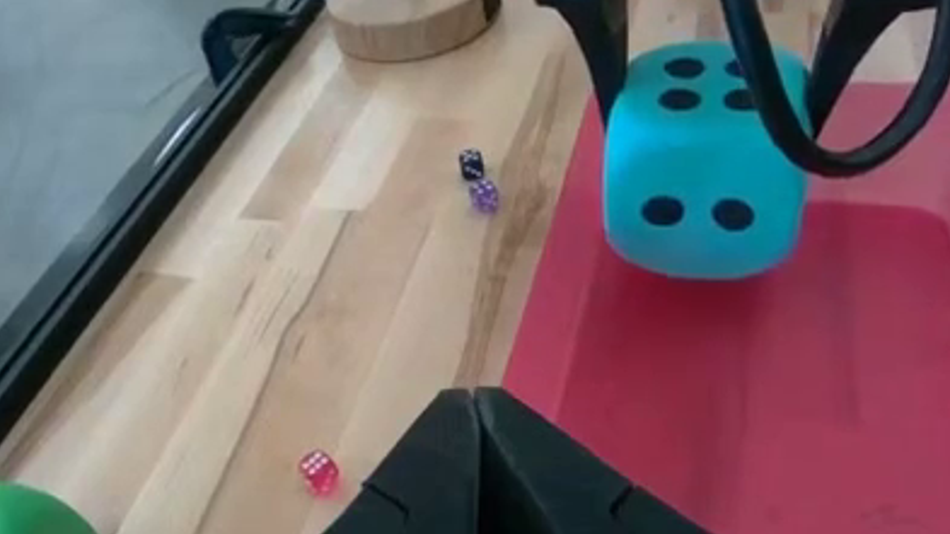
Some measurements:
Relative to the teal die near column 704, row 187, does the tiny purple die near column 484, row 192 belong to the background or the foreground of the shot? The background
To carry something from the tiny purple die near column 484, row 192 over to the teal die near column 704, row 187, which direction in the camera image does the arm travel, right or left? Right
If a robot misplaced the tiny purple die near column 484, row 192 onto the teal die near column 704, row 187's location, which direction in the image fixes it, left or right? Left
